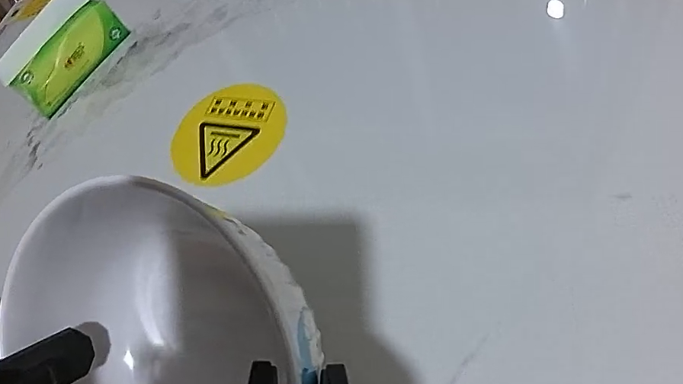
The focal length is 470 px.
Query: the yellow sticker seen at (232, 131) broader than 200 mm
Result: no
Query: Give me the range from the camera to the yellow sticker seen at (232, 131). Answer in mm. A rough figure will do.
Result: roughly 352 mm
